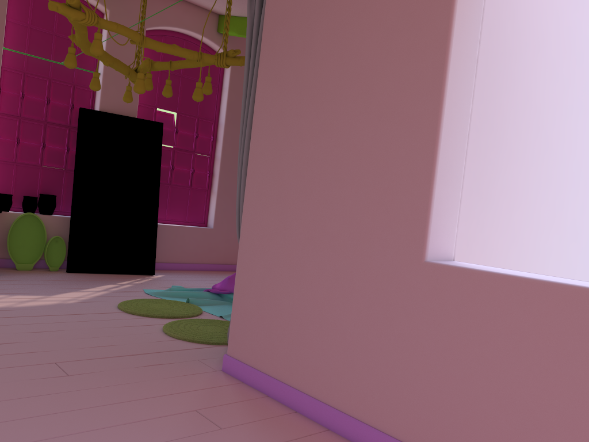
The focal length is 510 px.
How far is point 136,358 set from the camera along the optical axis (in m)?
3.40

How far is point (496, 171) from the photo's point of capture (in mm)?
2760

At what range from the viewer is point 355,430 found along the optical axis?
8.09 ft

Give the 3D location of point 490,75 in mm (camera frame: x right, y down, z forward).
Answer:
(1014, -783, 2633)

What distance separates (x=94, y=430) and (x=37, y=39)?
6051 millimetres

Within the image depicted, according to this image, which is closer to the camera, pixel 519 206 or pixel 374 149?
pixel 374 149

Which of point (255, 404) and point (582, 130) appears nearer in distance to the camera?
point (255, 404)

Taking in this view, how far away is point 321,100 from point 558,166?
164 centimetres

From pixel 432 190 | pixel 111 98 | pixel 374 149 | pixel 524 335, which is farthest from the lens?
pixel 111 98

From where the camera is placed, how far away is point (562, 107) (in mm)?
3243

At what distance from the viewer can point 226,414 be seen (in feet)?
8.64

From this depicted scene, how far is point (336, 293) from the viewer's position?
2.65 m

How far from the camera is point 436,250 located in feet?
7.59

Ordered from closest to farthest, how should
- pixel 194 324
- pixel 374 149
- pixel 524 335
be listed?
pixel 524 335, pixel 374 149, pixel 194 324

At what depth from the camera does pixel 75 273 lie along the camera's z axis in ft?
21.7

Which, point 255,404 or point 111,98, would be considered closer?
point 255,404

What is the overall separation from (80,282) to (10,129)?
229cm

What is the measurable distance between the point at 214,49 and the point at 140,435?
7.20 m

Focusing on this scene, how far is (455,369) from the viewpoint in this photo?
211cm

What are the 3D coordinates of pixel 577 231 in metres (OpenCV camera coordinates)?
(1.99, 0.03, 3.59)

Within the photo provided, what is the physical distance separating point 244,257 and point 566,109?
2.28 meters

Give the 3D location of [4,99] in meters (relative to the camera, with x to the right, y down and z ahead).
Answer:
(-3.69, -1.61, 6.49)

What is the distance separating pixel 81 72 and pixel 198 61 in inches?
129
